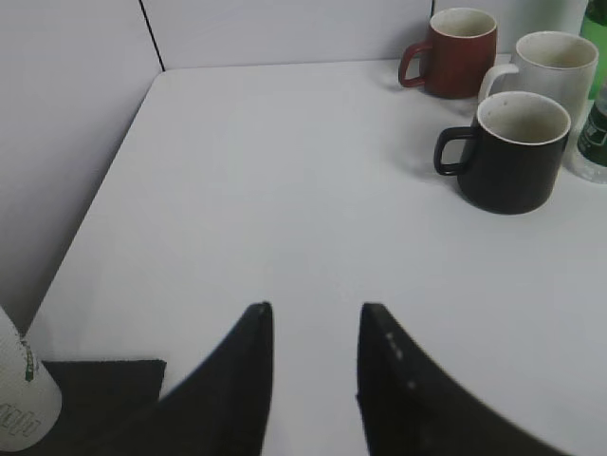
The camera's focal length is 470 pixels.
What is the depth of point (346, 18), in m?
0.637
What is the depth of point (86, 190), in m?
0.575
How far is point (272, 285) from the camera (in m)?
0.418
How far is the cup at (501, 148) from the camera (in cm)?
41.2
